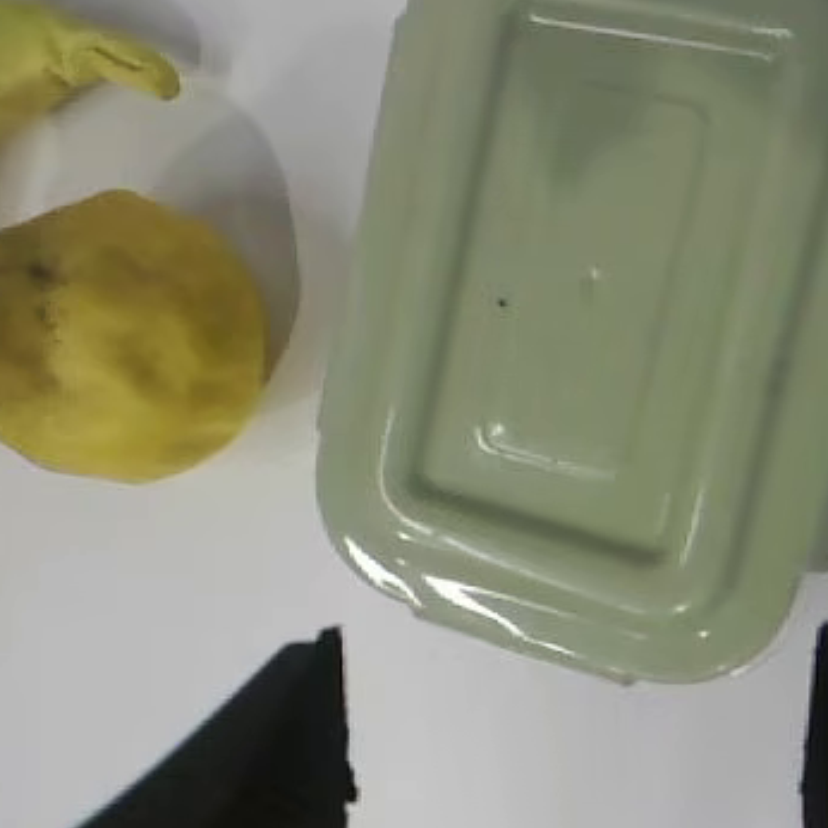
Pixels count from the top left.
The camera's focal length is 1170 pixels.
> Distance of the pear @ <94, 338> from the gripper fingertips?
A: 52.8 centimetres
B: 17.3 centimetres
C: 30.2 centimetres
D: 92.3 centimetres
B: 17.3 centimetres
